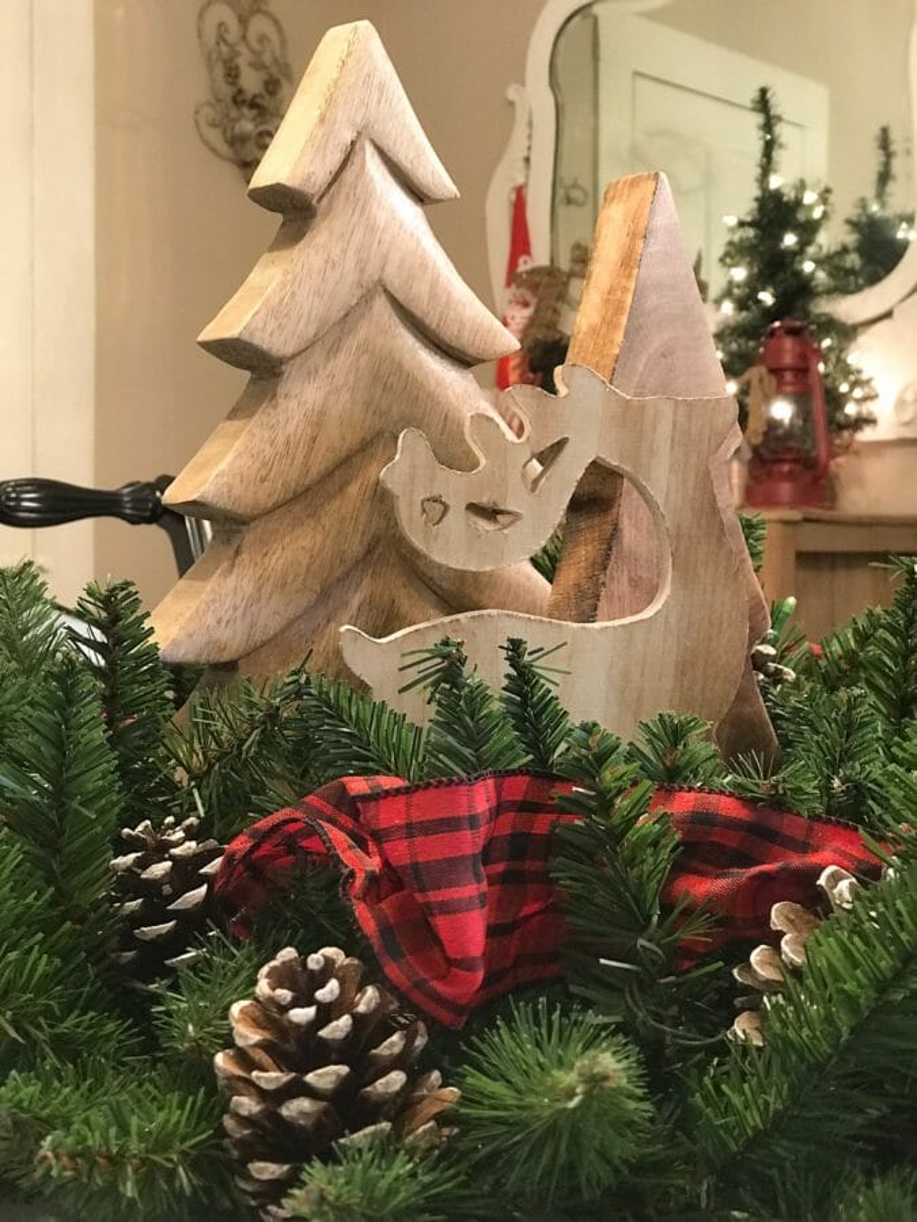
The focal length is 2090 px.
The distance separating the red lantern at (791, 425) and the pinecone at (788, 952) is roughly 231 centimeters.
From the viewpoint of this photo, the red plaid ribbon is 67 centimeters away.
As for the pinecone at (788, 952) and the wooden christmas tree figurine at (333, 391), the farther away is the wooden christmas tree figurine.
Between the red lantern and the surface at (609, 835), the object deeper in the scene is the red lantern.
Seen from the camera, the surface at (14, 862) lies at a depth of 67 centimeters.
